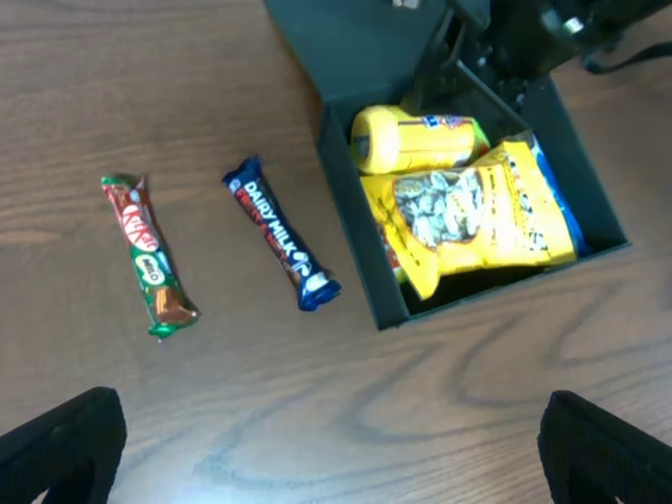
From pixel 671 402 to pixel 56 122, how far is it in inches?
24.22

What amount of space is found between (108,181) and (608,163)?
481mm

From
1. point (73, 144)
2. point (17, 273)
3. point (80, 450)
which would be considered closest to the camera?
point (80, 450)

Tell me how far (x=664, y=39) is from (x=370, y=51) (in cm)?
37.0

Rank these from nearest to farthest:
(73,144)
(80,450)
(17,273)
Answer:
(80,450) → (17,273) → (73,144)

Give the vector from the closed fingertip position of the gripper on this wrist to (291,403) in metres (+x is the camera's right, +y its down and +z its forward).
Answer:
(-0.034, 0.091, 0.278)

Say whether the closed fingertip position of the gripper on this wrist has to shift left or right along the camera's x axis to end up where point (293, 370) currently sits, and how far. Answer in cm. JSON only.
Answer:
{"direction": "left", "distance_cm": 3.3}

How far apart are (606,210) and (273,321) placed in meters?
0.290

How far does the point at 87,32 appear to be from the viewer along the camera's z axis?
42.8 cm

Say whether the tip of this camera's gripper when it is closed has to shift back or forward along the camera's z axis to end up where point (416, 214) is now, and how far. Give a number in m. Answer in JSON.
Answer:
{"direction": "forward", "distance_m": 0.262}

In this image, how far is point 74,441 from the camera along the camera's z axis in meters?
0.078

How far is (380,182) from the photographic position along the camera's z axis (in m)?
0.366

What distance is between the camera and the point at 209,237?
0.397 metres

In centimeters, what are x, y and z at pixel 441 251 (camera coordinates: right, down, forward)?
(8.4, -0.1, 36.3)

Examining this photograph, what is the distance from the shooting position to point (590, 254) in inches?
15.58

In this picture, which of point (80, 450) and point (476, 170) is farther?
point (476, 170)

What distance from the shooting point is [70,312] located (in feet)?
1.202

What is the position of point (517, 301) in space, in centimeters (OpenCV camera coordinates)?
(16.7, 4.6, 42.1)

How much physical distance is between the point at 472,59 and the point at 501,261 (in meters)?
0.160

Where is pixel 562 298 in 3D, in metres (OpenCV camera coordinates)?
(0.212, 0.044, 0.428)

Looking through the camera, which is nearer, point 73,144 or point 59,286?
point 59,286

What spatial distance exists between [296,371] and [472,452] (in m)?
0.164

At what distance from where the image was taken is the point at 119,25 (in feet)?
1.423

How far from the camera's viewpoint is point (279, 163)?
42.2 centimetres

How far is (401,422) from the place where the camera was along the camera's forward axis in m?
0.382

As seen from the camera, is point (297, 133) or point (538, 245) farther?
point (297, 133)

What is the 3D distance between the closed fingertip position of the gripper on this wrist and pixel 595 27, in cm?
24.0
